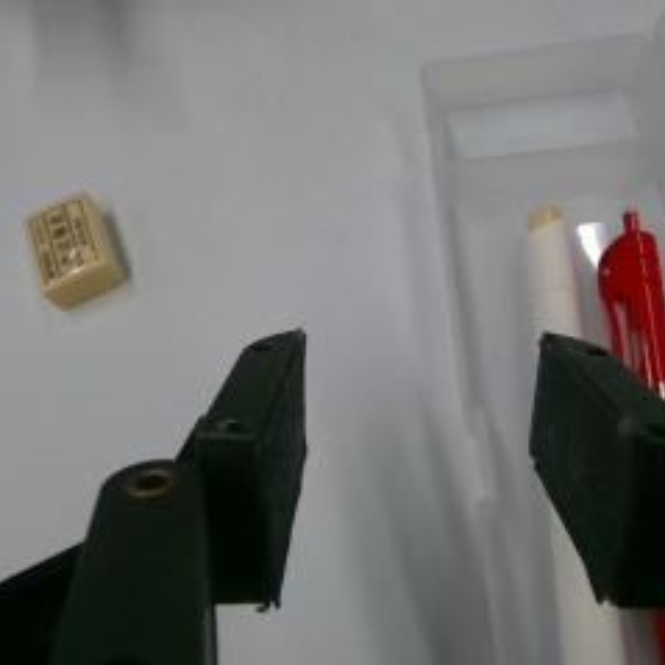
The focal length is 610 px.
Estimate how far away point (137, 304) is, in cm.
19.1
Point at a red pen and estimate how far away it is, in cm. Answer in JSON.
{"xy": [630, 282], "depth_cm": 16.1}
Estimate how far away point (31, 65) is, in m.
0.251
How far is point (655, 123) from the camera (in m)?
0.191
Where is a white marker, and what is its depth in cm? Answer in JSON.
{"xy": [588, 619], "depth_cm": 12.9}
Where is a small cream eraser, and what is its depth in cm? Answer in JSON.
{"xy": [76, 265], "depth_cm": 18.5}
